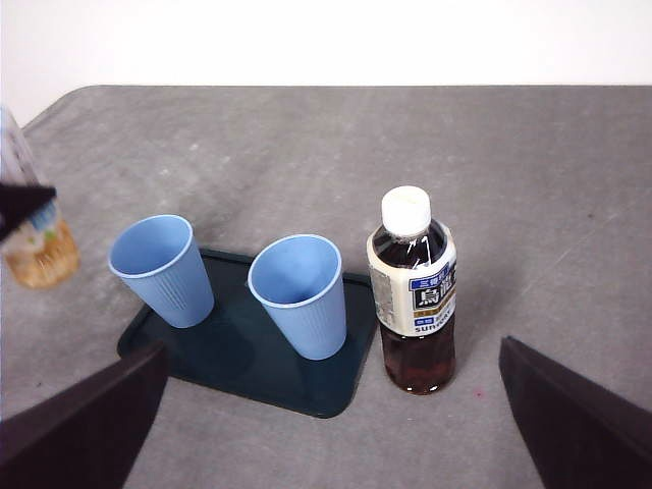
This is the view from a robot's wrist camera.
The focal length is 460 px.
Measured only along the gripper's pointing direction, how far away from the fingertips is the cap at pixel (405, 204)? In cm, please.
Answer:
17.4 cm.
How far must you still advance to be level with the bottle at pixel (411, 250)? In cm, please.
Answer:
17.2 cm.
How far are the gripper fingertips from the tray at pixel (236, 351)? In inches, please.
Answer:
14.7 in.
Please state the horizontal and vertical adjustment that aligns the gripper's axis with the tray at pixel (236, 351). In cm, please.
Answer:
10.1 cm left, 20.4 cm down.
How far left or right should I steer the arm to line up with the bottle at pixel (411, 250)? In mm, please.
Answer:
49 mm right.
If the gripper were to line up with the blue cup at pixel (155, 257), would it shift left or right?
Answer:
Left.
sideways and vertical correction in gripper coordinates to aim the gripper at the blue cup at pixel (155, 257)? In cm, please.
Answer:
19.1 cm left, 12.0 cm down.
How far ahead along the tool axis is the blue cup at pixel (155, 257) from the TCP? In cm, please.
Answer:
34.9 cm.
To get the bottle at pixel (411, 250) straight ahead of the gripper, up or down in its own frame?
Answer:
Down.
